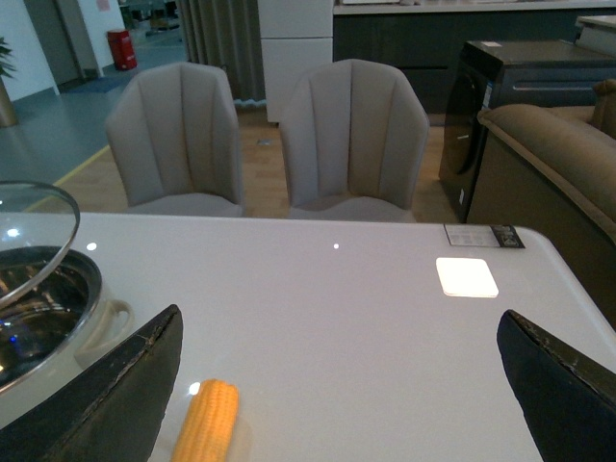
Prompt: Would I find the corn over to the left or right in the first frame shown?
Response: left

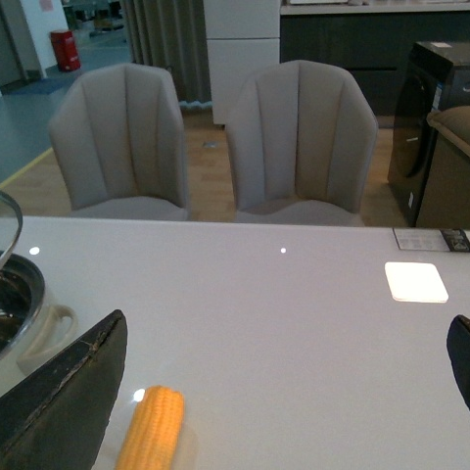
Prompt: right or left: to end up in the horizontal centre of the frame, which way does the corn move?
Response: right

